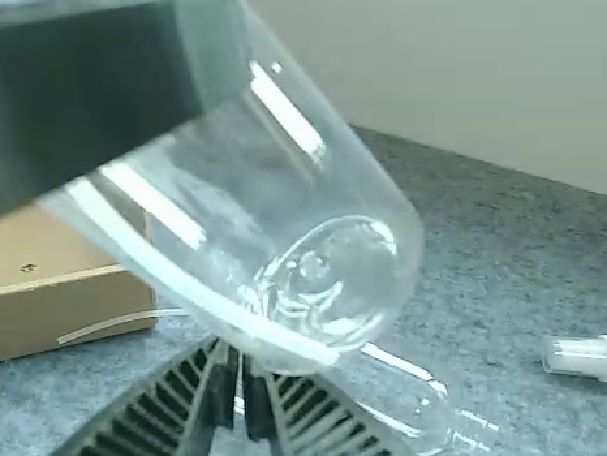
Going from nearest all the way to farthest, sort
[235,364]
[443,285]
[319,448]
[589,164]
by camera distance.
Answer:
[319,448]
[235,364]
[443,285]
[589,164]

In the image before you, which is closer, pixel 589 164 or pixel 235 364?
pixel 235 364

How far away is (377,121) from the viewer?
490 millimetres

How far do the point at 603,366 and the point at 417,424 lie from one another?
0.300 ft

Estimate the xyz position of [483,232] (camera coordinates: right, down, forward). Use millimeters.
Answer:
(115, 3, 379)

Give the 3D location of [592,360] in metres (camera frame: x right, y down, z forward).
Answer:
(0.131, 0.060, 0.272)

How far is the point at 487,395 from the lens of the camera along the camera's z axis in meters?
0.27

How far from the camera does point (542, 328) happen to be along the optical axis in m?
0.31

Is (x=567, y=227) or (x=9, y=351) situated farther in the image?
(x=567, y=227)

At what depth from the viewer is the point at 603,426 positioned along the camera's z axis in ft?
0.85

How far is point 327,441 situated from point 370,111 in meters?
0.42

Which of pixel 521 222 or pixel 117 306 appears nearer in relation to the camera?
pixel 117 306

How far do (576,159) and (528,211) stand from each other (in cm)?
6.2

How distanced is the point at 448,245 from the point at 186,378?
278 mm

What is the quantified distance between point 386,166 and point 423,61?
8.3 centimetres

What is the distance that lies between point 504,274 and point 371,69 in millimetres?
209

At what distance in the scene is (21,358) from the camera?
0.27m

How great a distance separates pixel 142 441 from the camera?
0.09 metres

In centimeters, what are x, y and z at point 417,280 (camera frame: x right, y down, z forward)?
(6.4, 3.0, 33.4)

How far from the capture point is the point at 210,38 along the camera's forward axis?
6.4cm

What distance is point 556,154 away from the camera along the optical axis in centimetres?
43.2

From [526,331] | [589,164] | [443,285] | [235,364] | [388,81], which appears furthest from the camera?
[388,81]

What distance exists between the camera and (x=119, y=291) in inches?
10.35
